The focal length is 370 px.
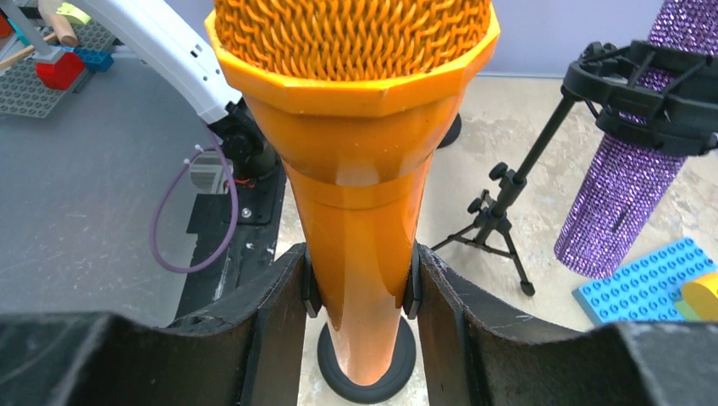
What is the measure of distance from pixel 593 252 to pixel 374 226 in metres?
0.183

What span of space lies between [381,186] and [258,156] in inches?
18.15

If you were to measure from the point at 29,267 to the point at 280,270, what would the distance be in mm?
568

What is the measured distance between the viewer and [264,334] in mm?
78

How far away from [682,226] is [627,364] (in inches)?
26.33

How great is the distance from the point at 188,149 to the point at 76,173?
0.170 metres

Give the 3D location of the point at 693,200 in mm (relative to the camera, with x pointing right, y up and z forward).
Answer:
(502, 11, 557)

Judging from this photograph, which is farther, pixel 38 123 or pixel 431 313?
pixel 38 123

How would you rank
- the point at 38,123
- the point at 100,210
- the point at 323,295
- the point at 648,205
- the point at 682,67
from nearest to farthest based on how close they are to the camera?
the point at 323,295 < the point at 682,67 < the point at 648,205 < the point at 100,210 < the point at 38,123

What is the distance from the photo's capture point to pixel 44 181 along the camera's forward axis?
1.820 ft

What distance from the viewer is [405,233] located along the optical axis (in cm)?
9.6

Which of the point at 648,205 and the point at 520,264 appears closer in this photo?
the point at 648,205

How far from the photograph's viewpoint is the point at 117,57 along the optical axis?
70.2cm

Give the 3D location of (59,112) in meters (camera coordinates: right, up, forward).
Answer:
(-0.529, 0.164, 0.627)

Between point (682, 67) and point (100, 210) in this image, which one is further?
point (100, 210)

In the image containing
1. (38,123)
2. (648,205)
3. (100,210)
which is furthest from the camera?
(38,123)

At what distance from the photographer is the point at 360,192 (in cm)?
7.5

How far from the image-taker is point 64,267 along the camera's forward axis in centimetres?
48.6

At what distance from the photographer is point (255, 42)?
5.4 cm

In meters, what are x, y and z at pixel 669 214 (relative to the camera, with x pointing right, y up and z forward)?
(0.455, -0.010, 0.545)

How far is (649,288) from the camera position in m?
0.465

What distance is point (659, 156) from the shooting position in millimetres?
175

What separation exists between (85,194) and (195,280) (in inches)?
9.27
